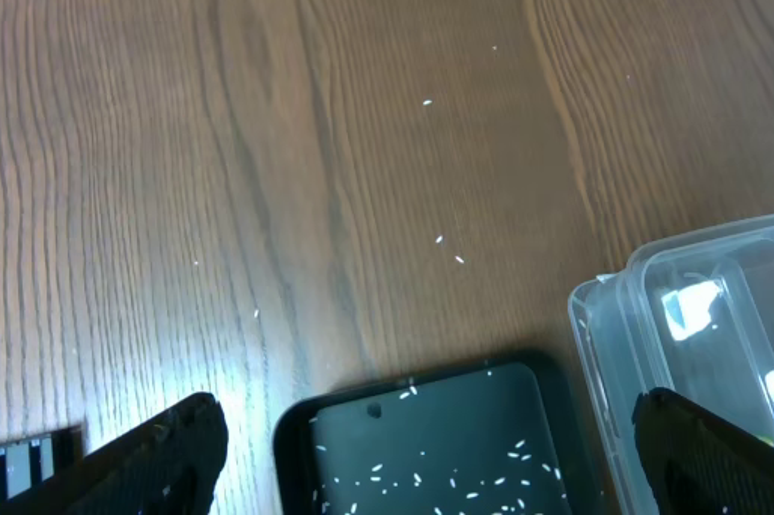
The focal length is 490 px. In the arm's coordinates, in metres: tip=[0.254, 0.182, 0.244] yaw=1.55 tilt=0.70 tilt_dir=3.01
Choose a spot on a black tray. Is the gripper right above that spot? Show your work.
Black tray: at (401, 446)
Spot straight below the gripper: (388, 379)
Error right in the picture ~ 0.011 m
Error up in the picture ~ -0.043 m
Picture right, in the arm's axes = (cos(yaw), sin(yaw)) = (cos(1.55), sin(1.55)) = (0.021, 1.000)
Picture up, in the arm's axes = (-sin(yaw), cos(yaw)) = (-1.000, 0.021)
Move = error right * picture right + error up * picture up = 0.011 * (0.021, 1.000) + (-0.043) * (-1.000, 0.021) = (0.043, 0.010) m
Goal = tip + move = (0.254, 0.182) + (0.043, 0.010) = (0.297, 0.192) m
Length of the move = sqrt(0.043**2 + 0.010**2) = 0.044 m
Lined up (within 0.02 m)? 0.044 >= 0.02, so no
